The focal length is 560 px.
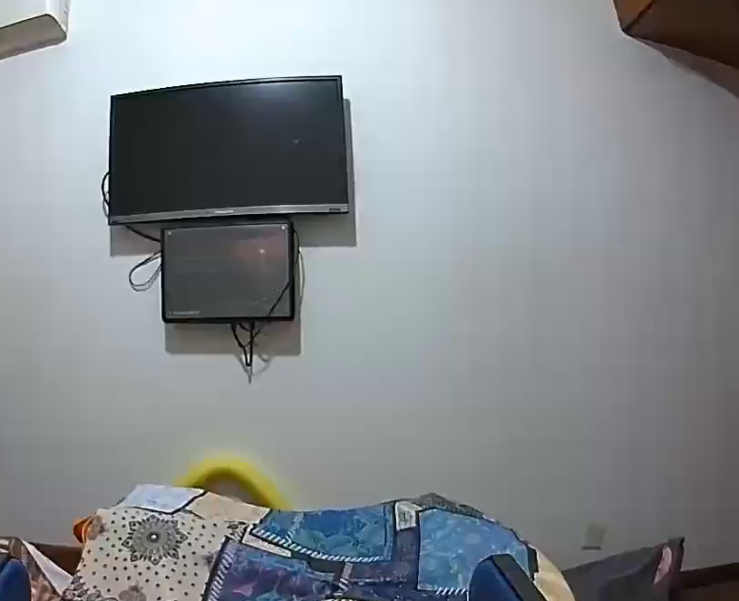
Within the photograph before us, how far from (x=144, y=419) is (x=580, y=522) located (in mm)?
1511

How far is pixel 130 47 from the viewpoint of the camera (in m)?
1.688

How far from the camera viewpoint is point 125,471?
63.87 inches

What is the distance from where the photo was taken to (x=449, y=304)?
171.6 cm

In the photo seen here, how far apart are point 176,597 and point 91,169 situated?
1450 mm

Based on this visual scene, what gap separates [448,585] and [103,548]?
56.4 centimetres

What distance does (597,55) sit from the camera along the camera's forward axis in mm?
1807

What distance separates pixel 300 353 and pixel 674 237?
1.377m

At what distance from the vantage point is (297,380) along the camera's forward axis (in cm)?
167.7

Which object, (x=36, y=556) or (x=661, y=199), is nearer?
(x=36, y=556)

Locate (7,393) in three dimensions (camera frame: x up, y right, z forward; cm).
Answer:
(-28.2, -121.9, 159.8)

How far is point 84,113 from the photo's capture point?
5.469ft

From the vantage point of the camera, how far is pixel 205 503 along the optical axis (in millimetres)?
974

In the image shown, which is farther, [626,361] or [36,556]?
[626,361]

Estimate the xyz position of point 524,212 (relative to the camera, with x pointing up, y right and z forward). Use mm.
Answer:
(292, 503, 1748)

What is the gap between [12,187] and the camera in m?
1.639

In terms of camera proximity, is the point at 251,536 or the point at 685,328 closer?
the point at 251,536

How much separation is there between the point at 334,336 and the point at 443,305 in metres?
0.350

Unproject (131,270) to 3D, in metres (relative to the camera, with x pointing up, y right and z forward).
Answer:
(0.112, -0.740, 1.655)

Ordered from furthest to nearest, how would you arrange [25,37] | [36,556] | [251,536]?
[25,37]
[36,556]
[251,536]

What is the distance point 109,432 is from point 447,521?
1.186 metres

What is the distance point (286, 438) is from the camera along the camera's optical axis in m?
1.667

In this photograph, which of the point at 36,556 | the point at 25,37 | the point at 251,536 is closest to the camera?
the point at 251,536
